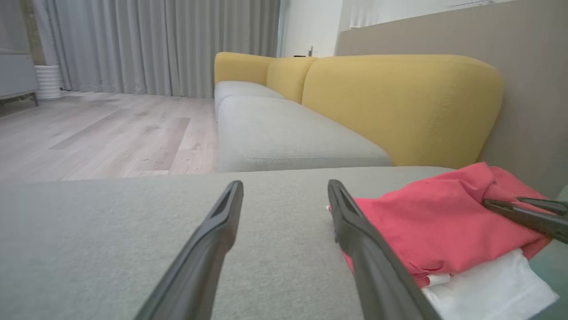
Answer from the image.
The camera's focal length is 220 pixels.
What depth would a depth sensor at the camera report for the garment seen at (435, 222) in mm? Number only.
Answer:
229
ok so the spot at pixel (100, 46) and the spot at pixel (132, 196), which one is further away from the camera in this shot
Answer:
spot at pixel (100, 46)
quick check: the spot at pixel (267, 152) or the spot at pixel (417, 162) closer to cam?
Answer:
spot at pixel (267, 152)
